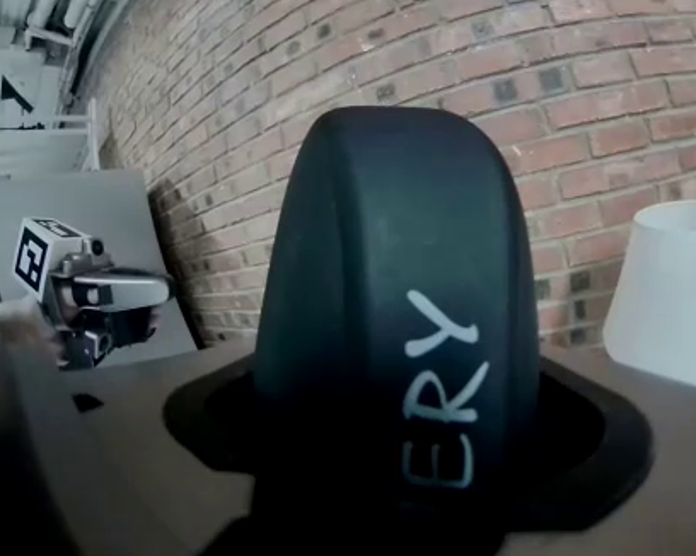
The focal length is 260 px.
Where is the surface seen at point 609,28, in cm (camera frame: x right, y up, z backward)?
(41.8, 39.1, -14.9)

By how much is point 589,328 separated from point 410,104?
0.55 meters

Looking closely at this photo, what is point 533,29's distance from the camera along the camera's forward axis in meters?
0.22

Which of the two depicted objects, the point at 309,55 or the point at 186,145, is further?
the point at 186,145

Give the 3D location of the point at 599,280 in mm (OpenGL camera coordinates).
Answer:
(441, -32, -333)

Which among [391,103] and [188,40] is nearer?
[391,103]

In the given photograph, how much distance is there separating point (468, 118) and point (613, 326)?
0.39 m

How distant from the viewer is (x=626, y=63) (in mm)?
165

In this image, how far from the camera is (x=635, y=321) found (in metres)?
0.19

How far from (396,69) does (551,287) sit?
49.4cm

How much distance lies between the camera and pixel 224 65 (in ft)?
1.70

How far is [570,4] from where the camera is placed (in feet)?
0.54

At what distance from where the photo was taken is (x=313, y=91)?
1.442 ft

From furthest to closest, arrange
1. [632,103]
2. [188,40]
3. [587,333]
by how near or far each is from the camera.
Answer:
[188,40] → [587,333] → [632,103]

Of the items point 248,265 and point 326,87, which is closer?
point 326,87

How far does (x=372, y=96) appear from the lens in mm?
392

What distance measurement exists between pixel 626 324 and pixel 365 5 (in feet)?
2.24

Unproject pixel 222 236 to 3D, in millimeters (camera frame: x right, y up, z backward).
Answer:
(-354, 104, -711)

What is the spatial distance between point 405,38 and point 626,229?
1.753ft

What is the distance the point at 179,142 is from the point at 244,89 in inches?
12.78

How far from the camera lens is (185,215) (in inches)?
30.58

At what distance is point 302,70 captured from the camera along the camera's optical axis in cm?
43.2

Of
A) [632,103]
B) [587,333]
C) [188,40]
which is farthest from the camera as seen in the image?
[188,40]
